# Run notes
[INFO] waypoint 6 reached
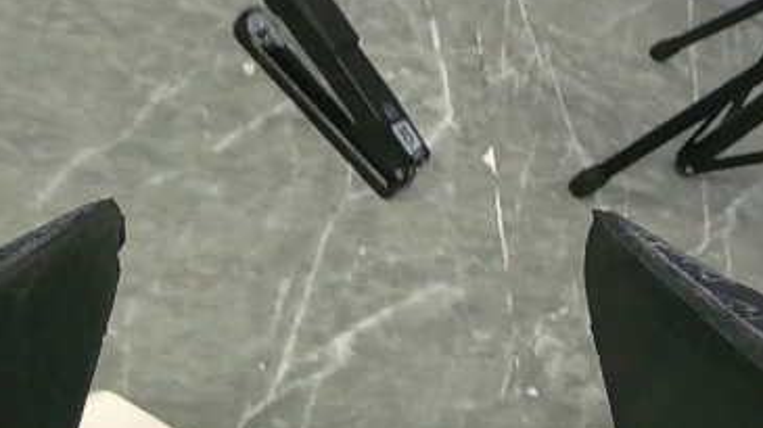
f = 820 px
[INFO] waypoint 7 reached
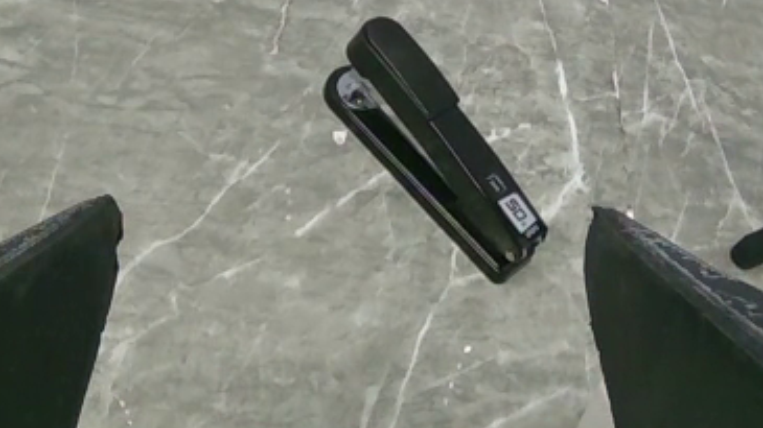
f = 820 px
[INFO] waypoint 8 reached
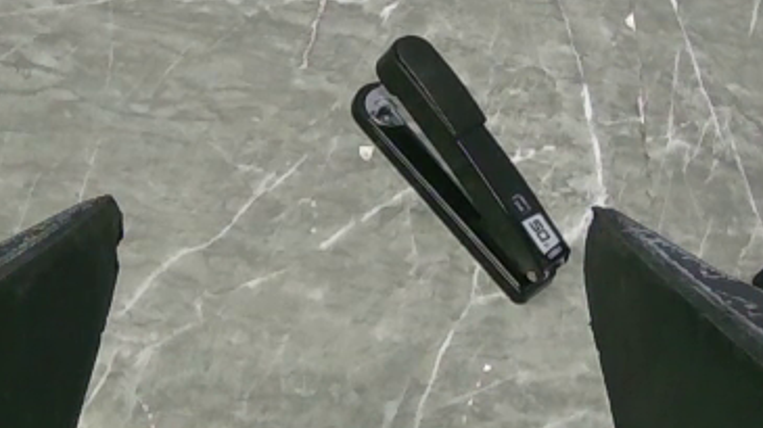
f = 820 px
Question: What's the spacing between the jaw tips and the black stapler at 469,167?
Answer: 282 mm

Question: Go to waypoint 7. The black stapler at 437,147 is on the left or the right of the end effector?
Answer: Right

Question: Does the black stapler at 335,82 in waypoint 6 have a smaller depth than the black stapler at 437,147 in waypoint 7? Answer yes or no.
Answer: No

